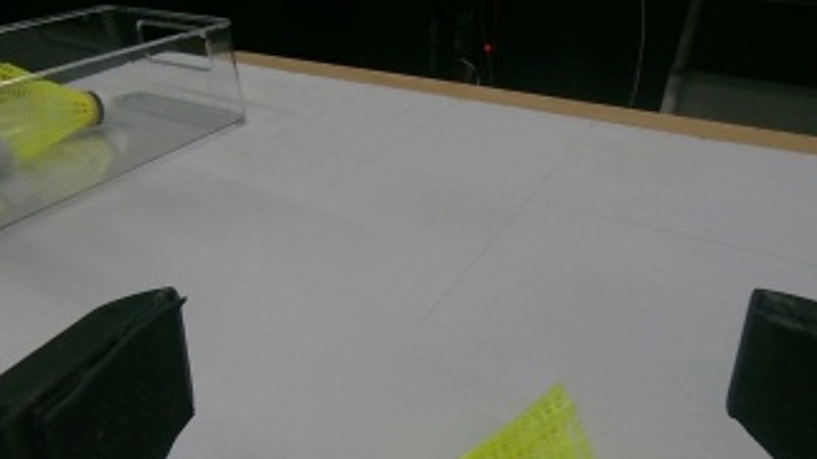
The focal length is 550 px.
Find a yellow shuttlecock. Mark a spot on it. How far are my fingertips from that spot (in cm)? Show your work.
Where the fingertips would meet: pixel (456, 323), depth ≈ 11.2 cm
Yellow shuttlecock: pixel (41, 110), depth ≈ 31.4 cm
Forward = object depth - fingertip depth = 31.4 - 11.2 = 20.2 cm
Right of the fingertips ≈ -22.1 cm
Down from the fingertips ≈ -11.1 cm
Straight-line distance = sqrt(forward^2 + right^2 + down^2) = sqrt(20.2^2 + (-22.1)^2 + (-11.1)^2) = 31.9 cm
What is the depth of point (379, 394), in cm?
21.3
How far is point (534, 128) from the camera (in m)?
0.424
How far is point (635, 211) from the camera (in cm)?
32.0
